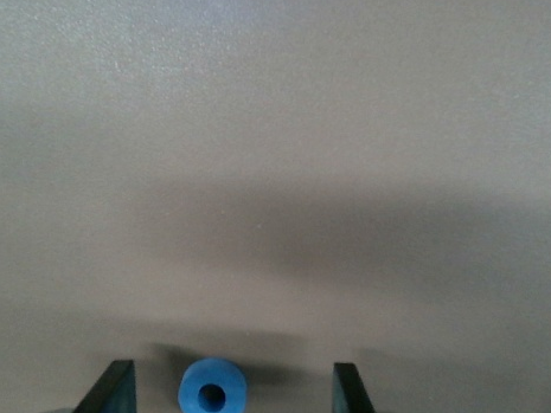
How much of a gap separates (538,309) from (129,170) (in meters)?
0.158

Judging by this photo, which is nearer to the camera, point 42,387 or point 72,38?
point 72,38

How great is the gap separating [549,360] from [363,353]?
2.79 inches

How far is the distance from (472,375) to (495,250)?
5.0 centimetres

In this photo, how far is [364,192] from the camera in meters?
0.163

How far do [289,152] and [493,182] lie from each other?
73 millimetres

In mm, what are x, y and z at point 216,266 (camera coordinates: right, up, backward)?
(-22, -22, -167)

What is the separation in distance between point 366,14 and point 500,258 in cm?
9.9

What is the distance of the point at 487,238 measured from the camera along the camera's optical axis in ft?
0.544

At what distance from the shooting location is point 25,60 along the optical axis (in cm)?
15.5

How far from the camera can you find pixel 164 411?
6.96 inches

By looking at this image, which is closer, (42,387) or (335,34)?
(335,34)

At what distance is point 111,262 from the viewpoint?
0.167 metres

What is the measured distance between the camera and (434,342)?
0.172 m

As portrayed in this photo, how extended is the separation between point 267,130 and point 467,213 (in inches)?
3.04

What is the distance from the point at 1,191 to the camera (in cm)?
16.2

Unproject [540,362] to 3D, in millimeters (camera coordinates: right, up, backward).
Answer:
(101, -60, -173)

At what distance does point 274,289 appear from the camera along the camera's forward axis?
16.9 cm

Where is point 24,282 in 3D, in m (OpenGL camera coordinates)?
(-0.094, -0.028, -0.168)

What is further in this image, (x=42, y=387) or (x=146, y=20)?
(x=42, y=387)

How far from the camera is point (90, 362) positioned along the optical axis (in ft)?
0.568
